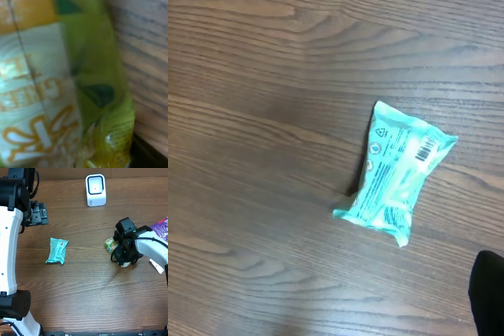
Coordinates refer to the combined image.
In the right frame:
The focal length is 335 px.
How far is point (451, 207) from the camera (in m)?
0.348
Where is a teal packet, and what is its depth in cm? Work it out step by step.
Pixel: (395, 172)
Edge pixels: (366, 226), (417, 118)
Size in pixels = sqrt((417 - 366)^2 + (226 - 118)^2) = 119 px
Actual size ≈ 12.1 cm
Depth = focal length * actual size / size in pixels = 335 * 12.1 / 119 = 34.1 cm
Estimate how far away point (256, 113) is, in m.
0.376
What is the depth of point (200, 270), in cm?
41.4
